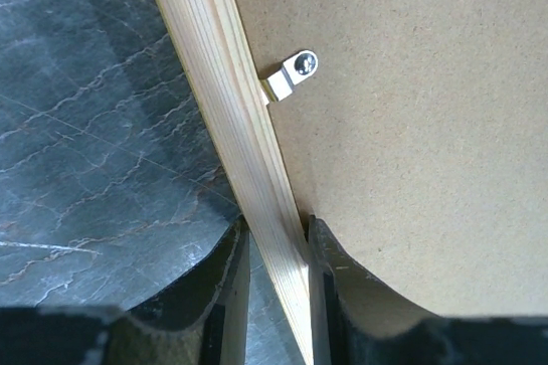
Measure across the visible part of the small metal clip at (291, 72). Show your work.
True size ≈ 1.9 cm
Opposite edges: (263, 98), (314, 53)
Apparent size = sqrt((314 - 263)^2 + (98 - 53)^2) = 68 px
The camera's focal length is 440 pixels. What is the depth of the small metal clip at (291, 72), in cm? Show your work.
Distance = focal length * true size / apparent size = 440 * 1.9 / 68 = 12.3 cm
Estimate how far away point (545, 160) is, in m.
0.195
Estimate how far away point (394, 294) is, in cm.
8.6
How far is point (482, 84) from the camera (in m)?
0.157
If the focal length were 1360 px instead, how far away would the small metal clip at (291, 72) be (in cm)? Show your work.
Distance = focal length * true size / apparent size = 1360 * 1.9 / 68 = 38.0 cm
